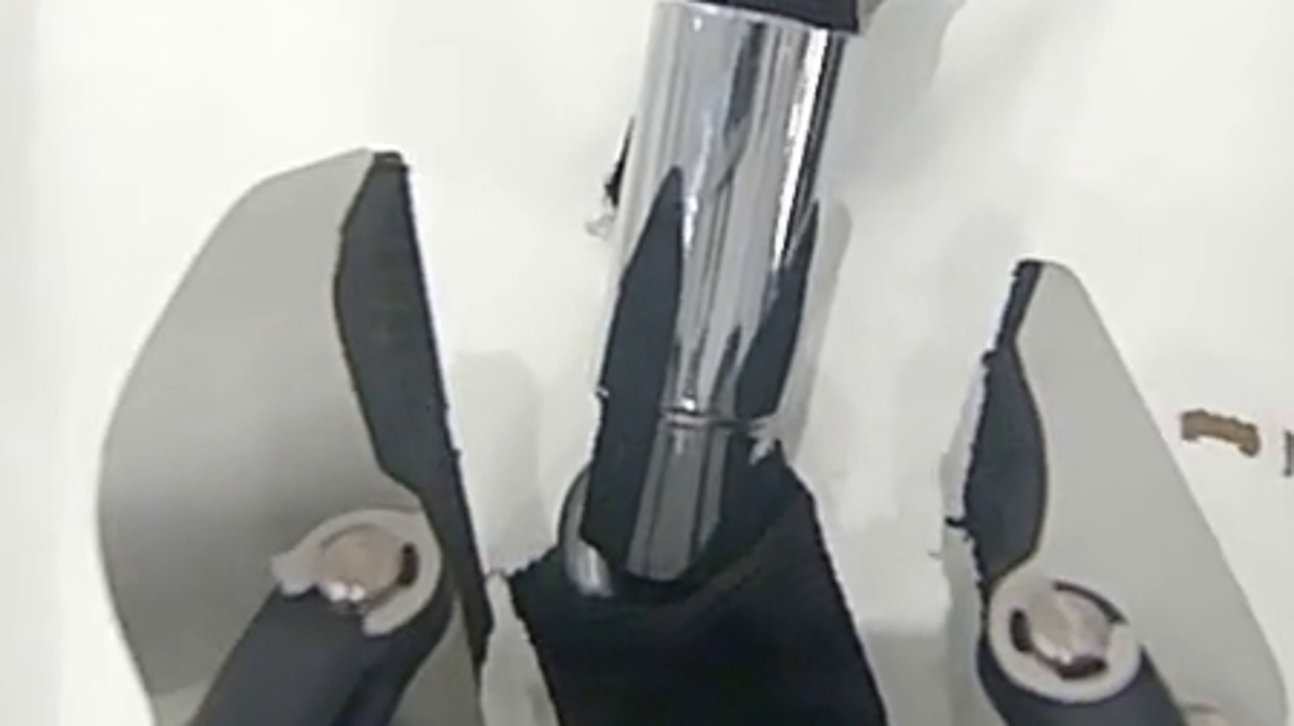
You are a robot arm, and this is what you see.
1. What's the biggest dimension of the chrome cylinder at (727, 148)? In mm, please.
50
2. Quick check: width of the chrome cylinder at (727, 148)? In mm, please.
16
